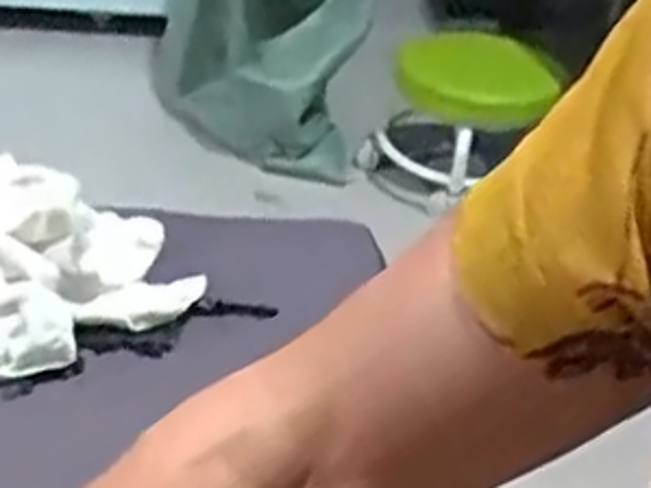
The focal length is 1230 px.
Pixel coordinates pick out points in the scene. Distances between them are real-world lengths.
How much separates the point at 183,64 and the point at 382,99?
44.1 centimetres

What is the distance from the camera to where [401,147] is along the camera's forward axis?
1.993m

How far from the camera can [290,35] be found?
201.7cm

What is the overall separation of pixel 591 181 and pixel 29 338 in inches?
14.84

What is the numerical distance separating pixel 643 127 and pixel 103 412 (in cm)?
39.1

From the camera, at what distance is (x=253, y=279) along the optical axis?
27.43 inches

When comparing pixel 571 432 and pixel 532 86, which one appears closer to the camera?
pixel 571 432

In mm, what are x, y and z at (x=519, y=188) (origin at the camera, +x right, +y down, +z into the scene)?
(45, -13, 298)

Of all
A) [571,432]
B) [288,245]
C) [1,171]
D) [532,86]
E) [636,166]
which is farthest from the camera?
[532,86]

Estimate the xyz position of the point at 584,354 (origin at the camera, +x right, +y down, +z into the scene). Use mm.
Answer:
(60, 26, 293)

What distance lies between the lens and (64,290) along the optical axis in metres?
0.642

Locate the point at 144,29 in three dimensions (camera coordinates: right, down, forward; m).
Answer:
(-0.355, -0.420, 2.430)

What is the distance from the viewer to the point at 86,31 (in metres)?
2.474

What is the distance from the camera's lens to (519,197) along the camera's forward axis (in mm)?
296

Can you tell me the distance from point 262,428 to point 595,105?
0.113 metres

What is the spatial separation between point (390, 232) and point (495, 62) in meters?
0.307

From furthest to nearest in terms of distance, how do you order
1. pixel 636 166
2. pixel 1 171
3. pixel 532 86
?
pixel 532 86 > pixel 1 171 > pixel 636 166

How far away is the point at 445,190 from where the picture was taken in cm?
189.9

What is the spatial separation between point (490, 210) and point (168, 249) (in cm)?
43.6

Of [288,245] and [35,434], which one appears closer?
[35,434]

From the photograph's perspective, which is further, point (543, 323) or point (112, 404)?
point (112, 404)

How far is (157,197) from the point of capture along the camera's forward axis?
2547 mm

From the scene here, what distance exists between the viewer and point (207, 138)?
2.415 m
